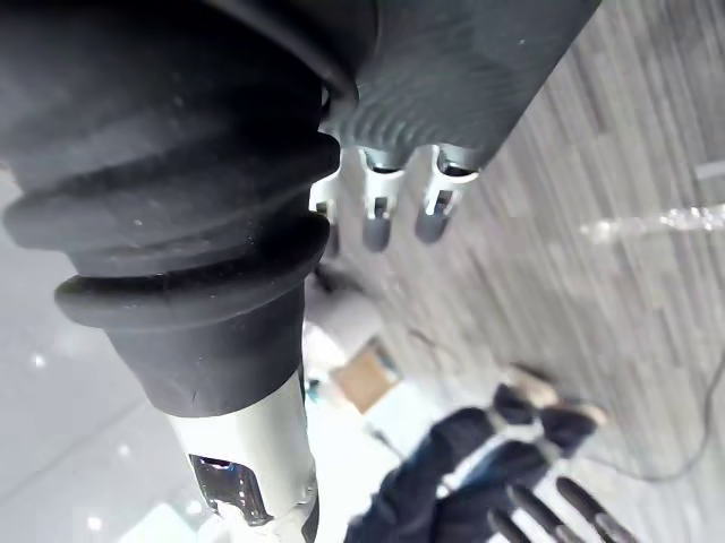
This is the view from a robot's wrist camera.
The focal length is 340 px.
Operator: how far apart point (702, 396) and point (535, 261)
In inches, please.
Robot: 20.6
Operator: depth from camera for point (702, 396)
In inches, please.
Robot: 33.3
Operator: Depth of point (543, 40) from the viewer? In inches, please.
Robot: 2.8
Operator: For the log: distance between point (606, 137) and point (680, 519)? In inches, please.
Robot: 56.0
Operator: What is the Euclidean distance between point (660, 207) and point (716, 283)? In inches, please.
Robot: 7.7
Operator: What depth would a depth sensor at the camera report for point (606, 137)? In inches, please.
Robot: 26.5
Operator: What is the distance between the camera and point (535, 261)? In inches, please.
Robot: 40.2
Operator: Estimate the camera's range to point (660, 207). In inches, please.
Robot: 26.8
